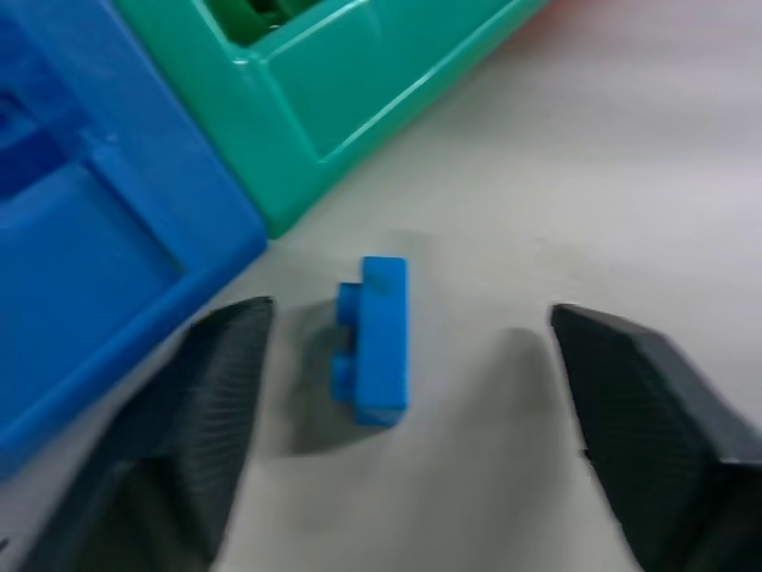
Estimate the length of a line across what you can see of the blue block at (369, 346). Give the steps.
Real size ≈ 3.4 cm
Opposite edges: (369, 256), (369, 423)
Size in the image = 423 − 256 = 167 px
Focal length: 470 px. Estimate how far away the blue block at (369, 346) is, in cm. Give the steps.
Distance = focal length × real size / size in the image = 470 × 3.4 / 167 = 9.6 cm
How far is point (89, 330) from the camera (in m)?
0.071
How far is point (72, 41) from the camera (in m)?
0.066
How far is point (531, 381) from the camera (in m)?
0.102
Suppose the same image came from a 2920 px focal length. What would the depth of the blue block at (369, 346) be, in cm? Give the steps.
Distance = focal length × real size / size in the image = 2920 × 3.4 / 167 = 59.4 cm
